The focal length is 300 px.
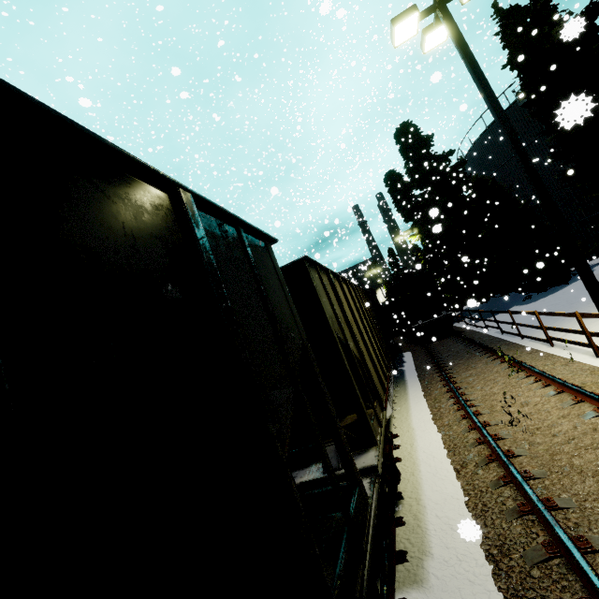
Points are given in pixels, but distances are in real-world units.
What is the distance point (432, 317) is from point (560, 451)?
1767cm

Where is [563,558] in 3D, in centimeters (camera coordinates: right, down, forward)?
(282, 276, 319)

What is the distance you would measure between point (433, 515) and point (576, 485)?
1.95m

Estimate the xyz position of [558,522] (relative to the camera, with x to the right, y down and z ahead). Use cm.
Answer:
(310, 267, 359)

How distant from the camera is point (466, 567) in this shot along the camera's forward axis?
3568 mm

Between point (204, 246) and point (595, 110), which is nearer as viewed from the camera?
point (204, 246)

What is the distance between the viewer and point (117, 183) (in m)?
1.47

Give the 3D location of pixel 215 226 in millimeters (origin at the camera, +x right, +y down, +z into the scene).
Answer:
(-637, -559, 2279)

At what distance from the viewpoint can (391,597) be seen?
3.44 metres

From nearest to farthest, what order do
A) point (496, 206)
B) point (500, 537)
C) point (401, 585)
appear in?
point (401, 585)
point (500, 537)
point (496, 206)

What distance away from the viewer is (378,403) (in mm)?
5477

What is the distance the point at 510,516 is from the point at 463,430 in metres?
2.89

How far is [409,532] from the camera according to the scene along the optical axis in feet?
14.4

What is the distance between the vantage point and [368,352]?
672 centimetres

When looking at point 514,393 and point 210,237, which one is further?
point 514,393

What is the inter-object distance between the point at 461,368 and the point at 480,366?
0.80 metres

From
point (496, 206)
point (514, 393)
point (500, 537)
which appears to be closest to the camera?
point (500, 537)

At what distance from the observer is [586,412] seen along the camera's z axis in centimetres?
567

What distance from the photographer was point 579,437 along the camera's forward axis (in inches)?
199

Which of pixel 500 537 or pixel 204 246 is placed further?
pixel 500 537

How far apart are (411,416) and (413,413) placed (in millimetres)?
195

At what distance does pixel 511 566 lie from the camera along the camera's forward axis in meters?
3.40

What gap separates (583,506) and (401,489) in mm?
2556
